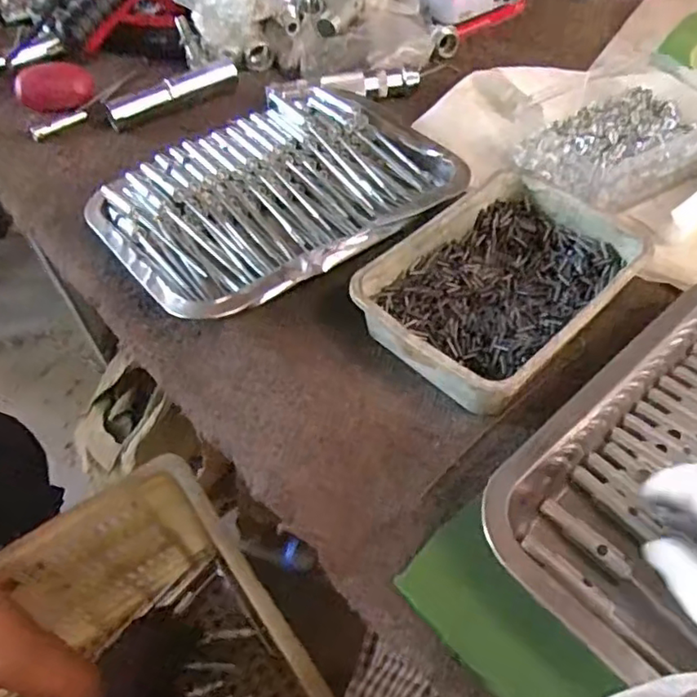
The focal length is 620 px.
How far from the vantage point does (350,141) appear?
1.647 ft

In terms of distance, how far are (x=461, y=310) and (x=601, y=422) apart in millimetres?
111

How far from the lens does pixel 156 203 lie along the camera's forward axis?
442 mm

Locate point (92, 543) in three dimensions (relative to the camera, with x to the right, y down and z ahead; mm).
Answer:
(-297, 227, 722)

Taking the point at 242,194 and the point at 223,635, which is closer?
the point at 242,194

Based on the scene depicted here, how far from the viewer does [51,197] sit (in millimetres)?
507

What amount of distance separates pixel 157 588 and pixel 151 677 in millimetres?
108

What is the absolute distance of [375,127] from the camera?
0.507 m

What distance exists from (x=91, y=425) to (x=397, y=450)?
2.582 feet

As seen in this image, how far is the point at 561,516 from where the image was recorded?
32.3cm

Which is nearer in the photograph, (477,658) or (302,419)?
(477,658)

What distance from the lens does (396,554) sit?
33.0 cm

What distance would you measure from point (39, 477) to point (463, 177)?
0.561m

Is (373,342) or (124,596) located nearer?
(373,342)

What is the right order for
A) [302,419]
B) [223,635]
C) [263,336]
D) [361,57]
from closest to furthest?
[302,419] < [263,336] < [361,57] < [223,635]

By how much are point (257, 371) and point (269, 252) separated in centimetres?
9.7

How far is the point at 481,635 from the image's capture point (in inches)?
12.01

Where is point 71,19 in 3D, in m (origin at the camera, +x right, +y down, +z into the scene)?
(-0.270, -0.321, 0.606)

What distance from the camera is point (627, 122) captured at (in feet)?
1.644

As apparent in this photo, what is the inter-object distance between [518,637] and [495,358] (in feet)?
0.524

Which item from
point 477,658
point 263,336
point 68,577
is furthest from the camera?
point 68,577

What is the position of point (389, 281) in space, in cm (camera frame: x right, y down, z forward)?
(2.7, -4.5, 41.5)

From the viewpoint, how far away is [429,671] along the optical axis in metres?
0.298
